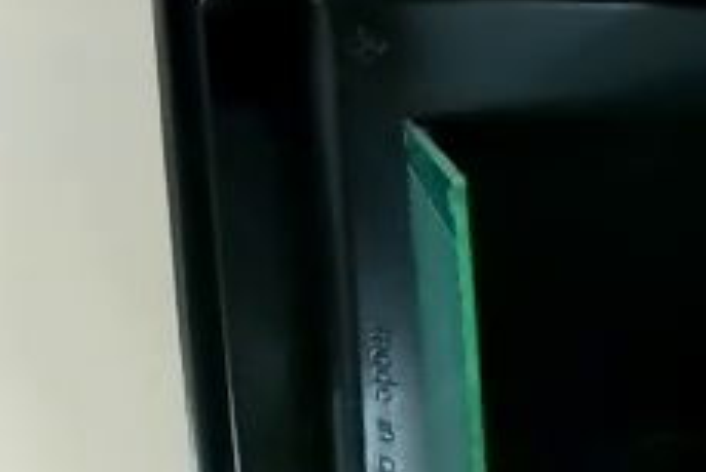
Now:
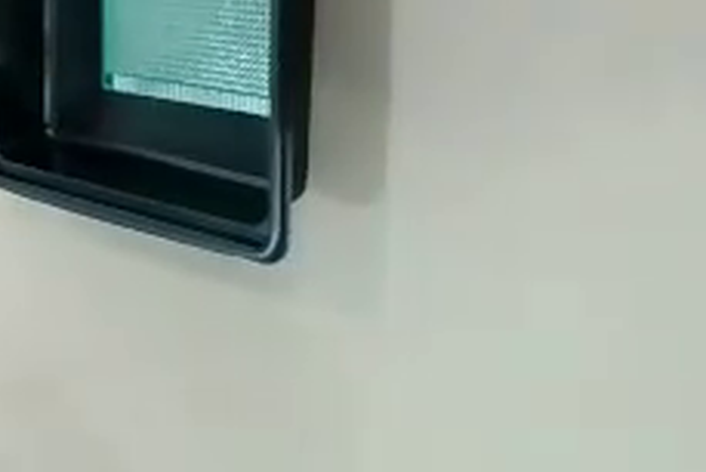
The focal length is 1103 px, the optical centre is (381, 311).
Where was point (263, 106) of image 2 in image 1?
out of view
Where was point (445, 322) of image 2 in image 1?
out of view
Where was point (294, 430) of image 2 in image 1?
out of view
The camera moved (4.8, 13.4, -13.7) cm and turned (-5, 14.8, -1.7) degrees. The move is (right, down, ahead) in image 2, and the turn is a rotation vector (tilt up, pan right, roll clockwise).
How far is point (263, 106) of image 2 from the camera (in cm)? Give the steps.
Match in image 1: out of view, so can't triangulate
Estimated depth ≈ 33.0 cm
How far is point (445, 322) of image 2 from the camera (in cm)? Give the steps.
Match in image 1: out of view, so can't triangulate
Estimated depth ≈ 32.1 cm
